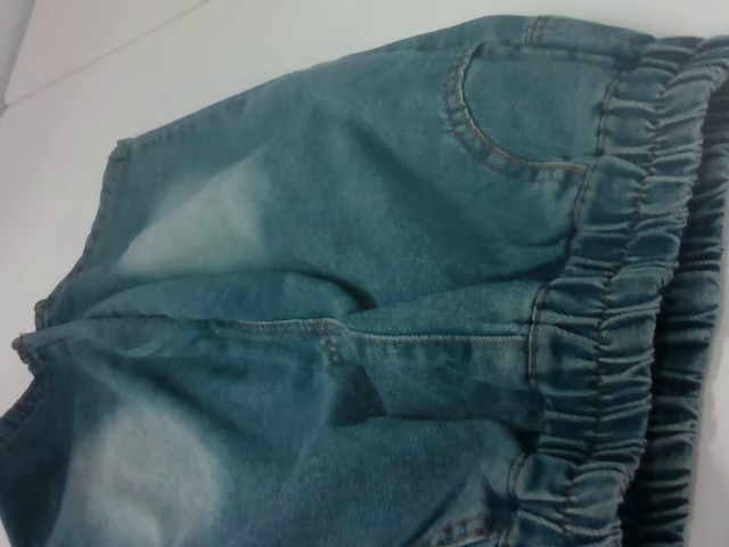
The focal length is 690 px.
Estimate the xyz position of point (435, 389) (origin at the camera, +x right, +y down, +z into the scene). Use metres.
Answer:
(0.028, 0.050, 0.304)

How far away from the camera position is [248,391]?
399mm

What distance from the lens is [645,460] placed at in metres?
0.250

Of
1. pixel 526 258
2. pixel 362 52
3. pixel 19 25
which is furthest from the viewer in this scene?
pixel 19 25

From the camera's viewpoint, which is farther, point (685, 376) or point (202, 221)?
point (202, 221)

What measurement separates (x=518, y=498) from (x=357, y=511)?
7.9 cm

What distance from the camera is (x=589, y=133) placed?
0.973ft

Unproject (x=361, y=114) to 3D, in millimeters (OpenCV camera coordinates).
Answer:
(-5, -89, 382)

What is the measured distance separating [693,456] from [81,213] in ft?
1.808

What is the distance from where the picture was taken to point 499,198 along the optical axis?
31.6 cm

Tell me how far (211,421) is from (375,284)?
0.482 feet

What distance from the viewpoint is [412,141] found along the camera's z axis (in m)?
0.354

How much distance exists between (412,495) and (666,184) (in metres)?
0.163

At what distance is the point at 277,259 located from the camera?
0.402 meters

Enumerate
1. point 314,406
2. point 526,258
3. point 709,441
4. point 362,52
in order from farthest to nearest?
point 362,52, point 314,406, point 526,258, point 709,441

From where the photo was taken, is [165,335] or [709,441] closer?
[709,441]

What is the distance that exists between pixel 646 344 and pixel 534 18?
0.169 metres

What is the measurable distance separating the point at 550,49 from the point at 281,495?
242 mm

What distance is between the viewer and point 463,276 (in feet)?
1.008

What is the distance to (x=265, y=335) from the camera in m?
0.393

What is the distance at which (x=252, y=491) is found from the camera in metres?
0.372

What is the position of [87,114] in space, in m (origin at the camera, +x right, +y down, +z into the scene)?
(-0.283, -0.161, 0.693)
